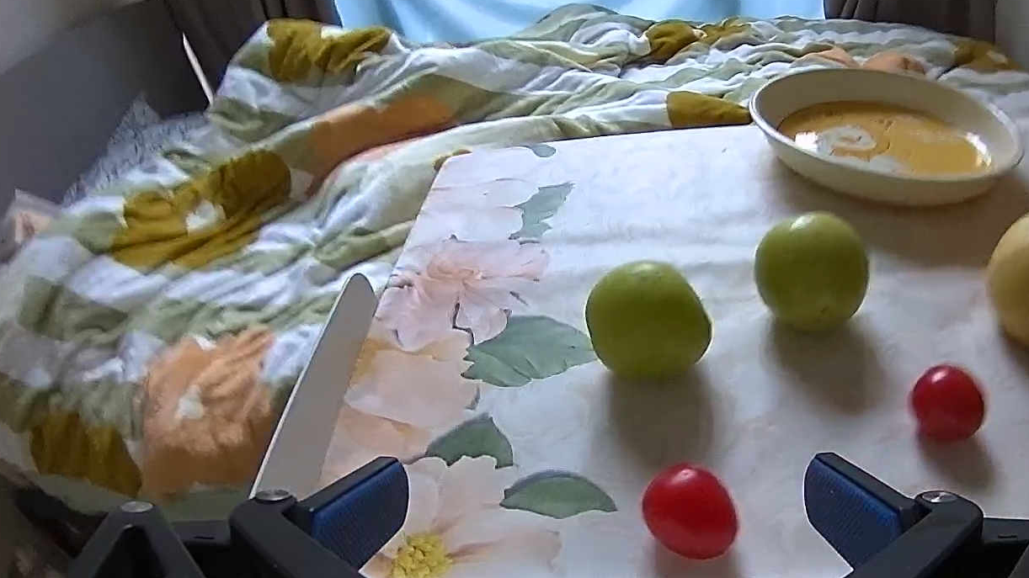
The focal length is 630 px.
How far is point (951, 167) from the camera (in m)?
0.367
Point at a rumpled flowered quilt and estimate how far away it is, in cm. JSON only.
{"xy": [212, 204], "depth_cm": 80.9}
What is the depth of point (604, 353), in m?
0.248
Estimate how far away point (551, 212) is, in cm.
38.0
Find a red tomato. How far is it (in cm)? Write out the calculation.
Pixel: (690, 511)
Edge pixels: (657, 541), (725, 487)
Size in the image = sqrt((725 - 657)**2 + (541 - 487)**2) = 87 px
Physical size ~ 2.8 cm
Depth = focal length * physical size / size in the image = 630 * 2.8 / 87 = 20.3 cm
